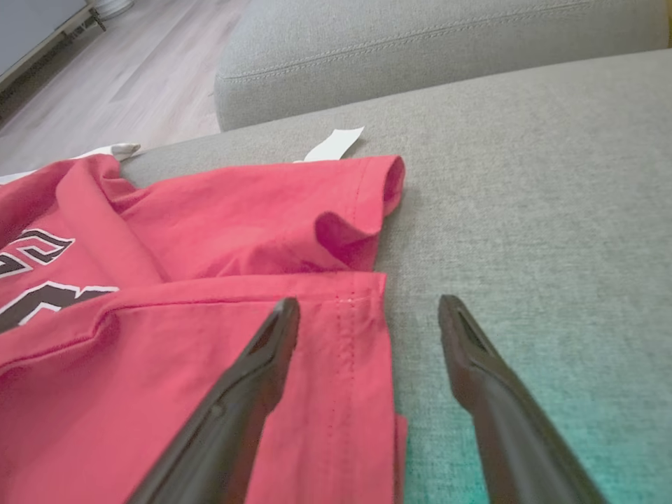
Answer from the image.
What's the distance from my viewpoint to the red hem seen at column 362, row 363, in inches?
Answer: 4.0 inches
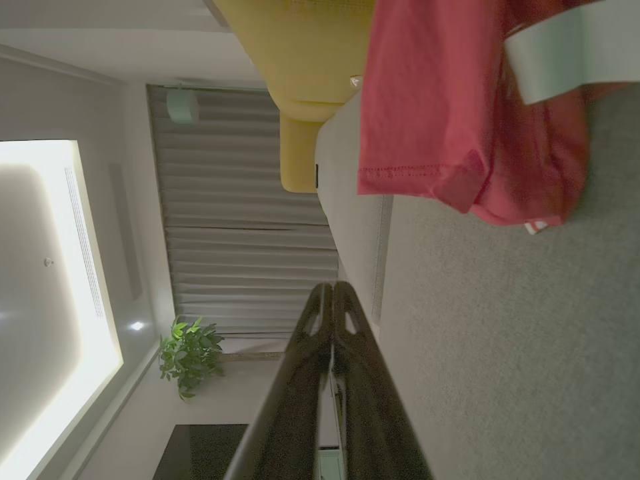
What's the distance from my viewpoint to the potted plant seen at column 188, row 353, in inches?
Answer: 130.0 inches
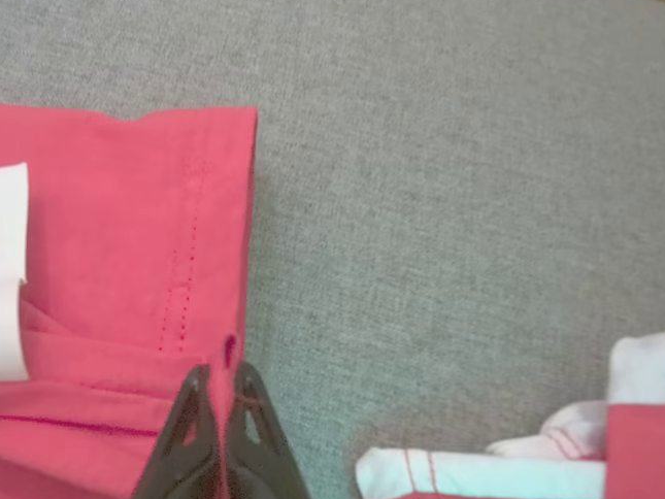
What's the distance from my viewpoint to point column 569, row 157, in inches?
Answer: 7.5 inches
